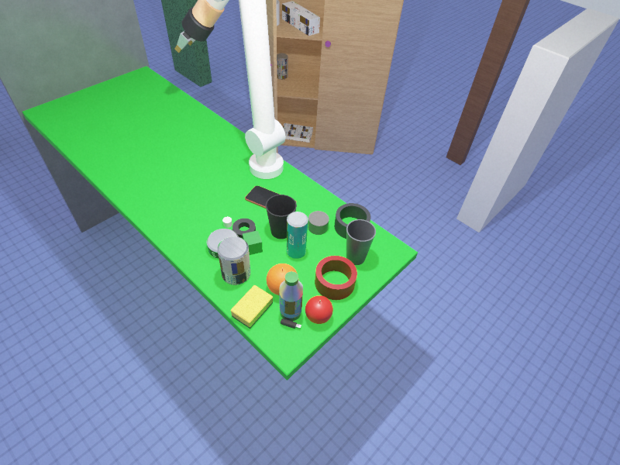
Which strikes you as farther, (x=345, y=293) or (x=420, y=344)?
(x=420, y=344)

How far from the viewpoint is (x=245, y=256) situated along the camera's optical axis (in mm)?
1031

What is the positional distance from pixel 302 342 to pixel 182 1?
2.32m

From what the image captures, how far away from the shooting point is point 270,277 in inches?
41.00

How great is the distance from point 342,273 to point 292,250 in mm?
145

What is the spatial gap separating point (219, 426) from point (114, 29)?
1485 millimetres

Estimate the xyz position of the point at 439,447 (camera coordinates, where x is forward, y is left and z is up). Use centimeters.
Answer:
(147.0, -43.8, -73.0)

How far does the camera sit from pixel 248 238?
1144mm

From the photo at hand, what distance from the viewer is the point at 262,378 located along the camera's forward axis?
1.60 meters

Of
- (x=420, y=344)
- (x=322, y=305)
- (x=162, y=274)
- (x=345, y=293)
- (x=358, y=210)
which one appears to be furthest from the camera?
(x=162, y=274)

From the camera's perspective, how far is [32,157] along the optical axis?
234.4 centimetres

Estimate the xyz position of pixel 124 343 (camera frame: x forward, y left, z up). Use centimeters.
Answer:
(166.3, 71.3, -42.7)

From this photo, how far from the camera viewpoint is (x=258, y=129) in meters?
1.25

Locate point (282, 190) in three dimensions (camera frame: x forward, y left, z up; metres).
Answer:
(1.334, 0.085, 0.130)

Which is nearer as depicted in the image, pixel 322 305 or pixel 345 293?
pixel 322 305

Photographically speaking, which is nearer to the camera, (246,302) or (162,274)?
(246,302)

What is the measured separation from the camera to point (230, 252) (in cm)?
102.5

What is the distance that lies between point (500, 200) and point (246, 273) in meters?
1.47

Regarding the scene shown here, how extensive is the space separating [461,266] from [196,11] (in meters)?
1.50

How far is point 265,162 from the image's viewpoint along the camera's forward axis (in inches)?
52.64

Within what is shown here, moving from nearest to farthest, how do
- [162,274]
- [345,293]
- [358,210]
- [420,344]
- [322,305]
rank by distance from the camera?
[322,305], [345,293], [358,210], [420,344], [162,274]

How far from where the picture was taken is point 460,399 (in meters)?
1.58

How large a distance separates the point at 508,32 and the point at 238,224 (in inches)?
61.35
